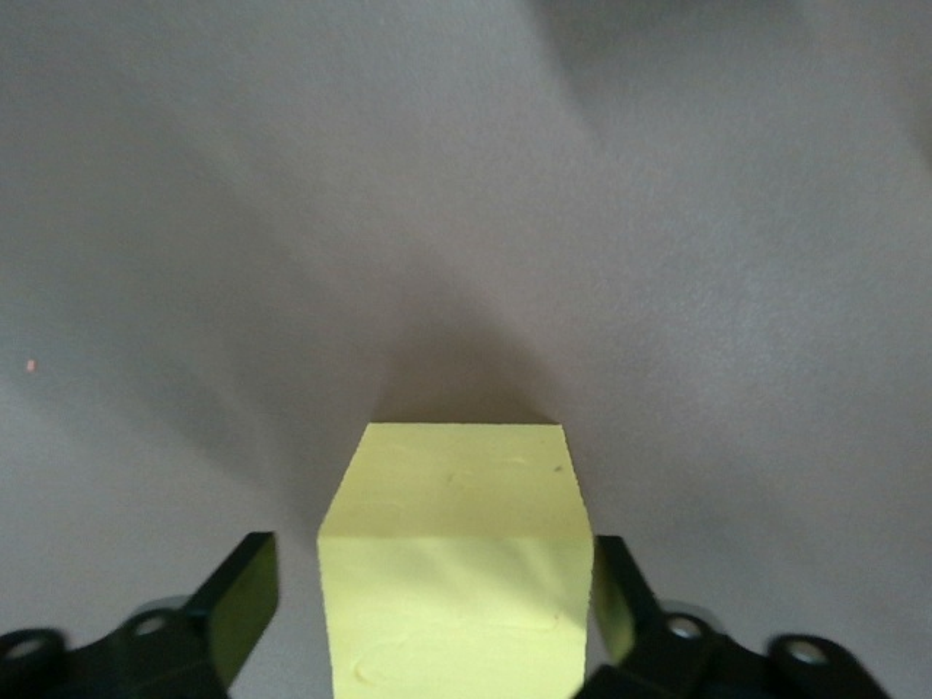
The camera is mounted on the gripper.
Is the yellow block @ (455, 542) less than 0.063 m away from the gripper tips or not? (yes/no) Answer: yes
